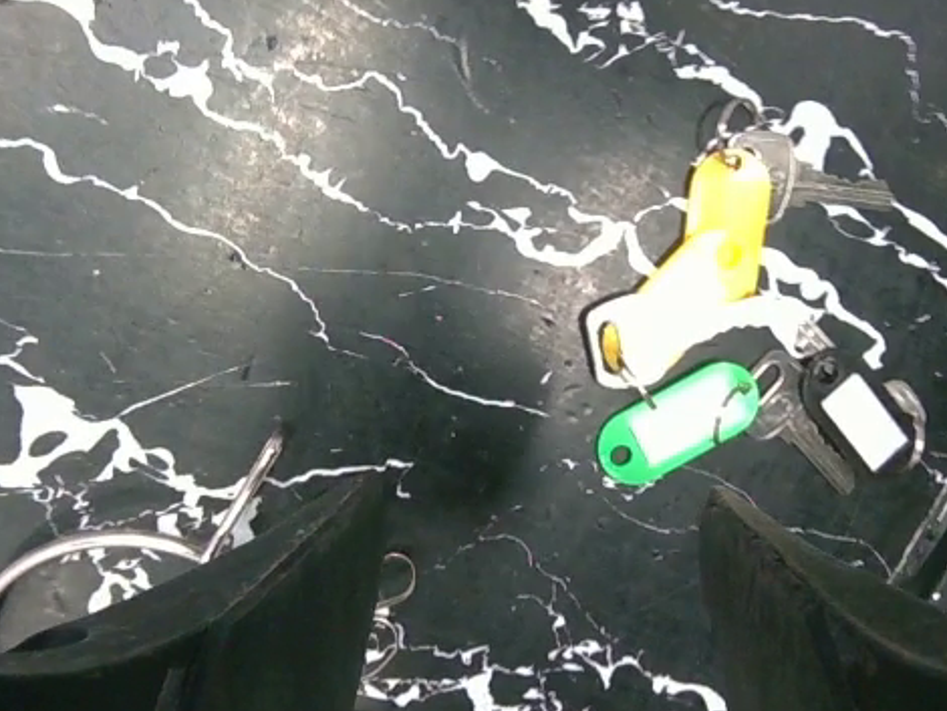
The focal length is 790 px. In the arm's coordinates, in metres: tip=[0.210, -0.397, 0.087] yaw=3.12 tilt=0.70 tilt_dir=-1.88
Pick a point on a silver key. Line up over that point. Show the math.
Silver key: at (782, 419)
Going straight down, the gripper lands at: (479, 416)
Offset right in the picture: about 0.088 m
Offset up in the picture: about -0.004 m
Picture right, in the arm's axes = (cos(yaw), sin(yaw)) = (cos(3.12), sin(3.12)) = (-1.000, 0.022)
Picture up, in the arm's axes = (-sin(yaw), cos(yaw)) = (-0.022, -1.000)
Move = offset right * picture right + offset up * picture up = 0.088 * (-1.000, 0.022) + (-0.004) * (-0.022, -1.000) = (-0.088, 0.006) m
Goal = tip + move = (0.210, -0.397) + (-0.088, 0.006) = (0.122, -0.391) m
Length of the move = sqrt((-0.088)^2 + 0.006^2) = 0.088 m
Already lined up (within 0.02 m)? 0.088 >= 0.02, so no
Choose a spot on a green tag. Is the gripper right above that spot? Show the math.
Green tag: at (706, 409)
Going straight down, the gripper lands at: (479, 416)
Offset right in the picture: about 0.062 m
Offset up in the picture: about 0.000 m
Picture right, in the arm's axes = (cos(yaw), sin(yaw)) = (cos(3.12), sin(3.12)) = (-1.000, 0.022)
Picture up, in the arm's axes = (-sin(yaw), cos(yaw)) = (-0.022, -1.000)
Move = offset right * picture right + offset up * picture up = 0.062 * (-1.000, 0.022) + 0.000 * (-0.022, -1.000) = (-0.062, 0.001) m
Goal = tip + move = (0.210, -0.397) + (-0.062, 0.001) = (0.148, -0.396) m
Length of the move = sqrt((-0.062)^2 + 0.001^2) = 0.062 m
Lined up (within 0.02 m)? 0.062 >= 0.02, so no
